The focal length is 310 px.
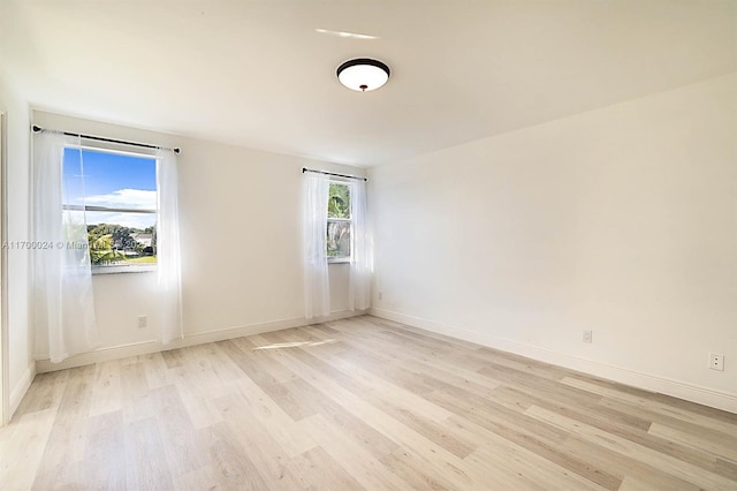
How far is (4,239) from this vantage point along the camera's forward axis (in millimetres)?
2070

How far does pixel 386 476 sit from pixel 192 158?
12.2 feet

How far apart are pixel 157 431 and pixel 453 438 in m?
1.90

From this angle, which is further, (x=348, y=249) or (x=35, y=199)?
(x=348, y=249)

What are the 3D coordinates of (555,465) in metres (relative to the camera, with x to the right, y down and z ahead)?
(1.02, 1.20, 1.71)

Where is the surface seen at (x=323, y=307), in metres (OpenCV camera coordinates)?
(-0.67, 0.91, 4.63)

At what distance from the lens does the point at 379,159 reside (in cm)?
472

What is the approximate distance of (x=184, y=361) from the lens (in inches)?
126

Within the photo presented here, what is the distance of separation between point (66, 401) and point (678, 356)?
4.77 meters

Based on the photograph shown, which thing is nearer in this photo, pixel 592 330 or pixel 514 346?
pixel 592 330

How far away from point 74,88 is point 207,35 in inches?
60.5

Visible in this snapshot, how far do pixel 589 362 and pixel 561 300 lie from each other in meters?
0.59

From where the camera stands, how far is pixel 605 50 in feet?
6.45

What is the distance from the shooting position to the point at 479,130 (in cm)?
343

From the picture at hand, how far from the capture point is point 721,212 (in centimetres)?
229

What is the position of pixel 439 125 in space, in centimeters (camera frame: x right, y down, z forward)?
(74, -125, 325)

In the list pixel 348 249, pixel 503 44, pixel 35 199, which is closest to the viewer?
pixel 503 44

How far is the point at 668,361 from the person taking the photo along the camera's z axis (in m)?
2.51

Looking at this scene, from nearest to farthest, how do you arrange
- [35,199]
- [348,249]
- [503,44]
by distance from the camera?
[503,44]
[35,199]
[348,249]

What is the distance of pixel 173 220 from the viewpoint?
344cm

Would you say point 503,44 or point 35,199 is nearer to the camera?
point 503,44

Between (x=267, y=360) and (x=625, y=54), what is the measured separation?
3.84m

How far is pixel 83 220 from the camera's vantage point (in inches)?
119
